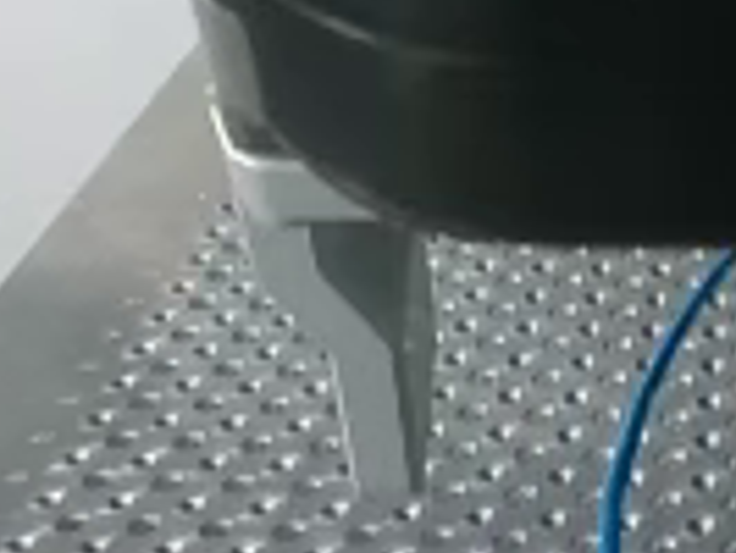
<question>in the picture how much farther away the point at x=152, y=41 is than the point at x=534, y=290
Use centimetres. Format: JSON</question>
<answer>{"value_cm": 107.7}</answer>
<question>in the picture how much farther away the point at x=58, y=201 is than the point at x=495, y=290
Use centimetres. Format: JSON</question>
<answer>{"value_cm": 119.5}</answer>
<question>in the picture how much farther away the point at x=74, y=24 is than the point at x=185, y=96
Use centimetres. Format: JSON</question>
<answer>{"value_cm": 91.1}</answer>
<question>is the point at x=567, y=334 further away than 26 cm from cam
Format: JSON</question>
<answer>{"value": true}</answer>
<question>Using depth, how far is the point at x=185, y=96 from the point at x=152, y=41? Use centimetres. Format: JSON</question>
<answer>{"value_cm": 92.4}</answer>
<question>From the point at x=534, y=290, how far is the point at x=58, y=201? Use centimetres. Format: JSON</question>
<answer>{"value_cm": 125.3}</answer>
